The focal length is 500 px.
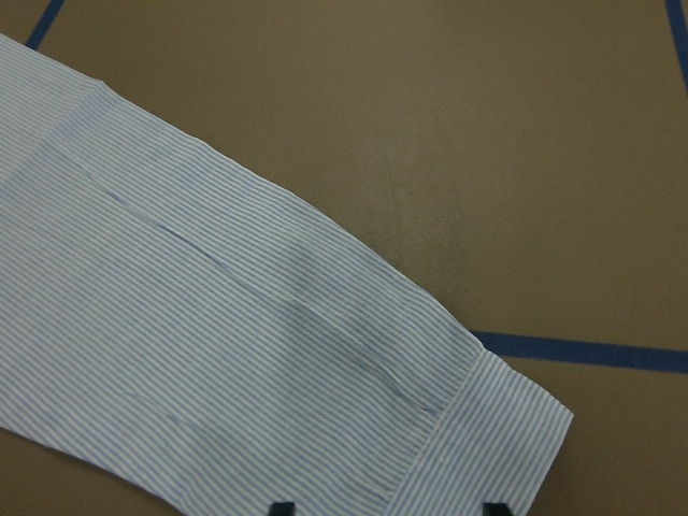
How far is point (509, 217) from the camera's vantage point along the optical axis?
243 millimetres

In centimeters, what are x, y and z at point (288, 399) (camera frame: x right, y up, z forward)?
(-2.3, -5.9, 20.6)

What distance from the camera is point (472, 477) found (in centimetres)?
19.0

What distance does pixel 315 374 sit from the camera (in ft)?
0.69

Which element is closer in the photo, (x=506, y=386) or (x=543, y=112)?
(x=506, y=386)

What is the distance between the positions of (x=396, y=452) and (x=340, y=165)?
14.2 cm

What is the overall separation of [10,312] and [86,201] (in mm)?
63

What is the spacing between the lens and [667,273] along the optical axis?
0.746ft

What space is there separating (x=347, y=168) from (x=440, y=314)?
0.09 metres

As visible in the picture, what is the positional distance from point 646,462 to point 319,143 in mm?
206

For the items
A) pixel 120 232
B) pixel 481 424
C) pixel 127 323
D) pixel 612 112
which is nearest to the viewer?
pixel 481 424

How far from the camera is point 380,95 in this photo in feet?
0.92

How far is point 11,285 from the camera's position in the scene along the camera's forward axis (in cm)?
23.3

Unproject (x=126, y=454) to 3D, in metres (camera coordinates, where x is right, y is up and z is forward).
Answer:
(-0.087, -0.079, 0.198)

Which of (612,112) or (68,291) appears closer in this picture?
(68,291)

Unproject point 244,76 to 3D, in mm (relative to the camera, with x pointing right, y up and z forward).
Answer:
(-59, 105, 290)

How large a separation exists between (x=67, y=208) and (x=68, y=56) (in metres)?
0.11

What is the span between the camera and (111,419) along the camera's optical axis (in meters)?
0.20

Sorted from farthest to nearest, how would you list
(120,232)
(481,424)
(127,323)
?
(120,232) > (127,323) > (481,424)

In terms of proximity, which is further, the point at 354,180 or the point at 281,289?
the point at 354,180

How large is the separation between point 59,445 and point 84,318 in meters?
0.05

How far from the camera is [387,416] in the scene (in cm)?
20.2

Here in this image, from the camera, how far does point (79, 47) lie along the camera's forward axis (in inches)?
12.06
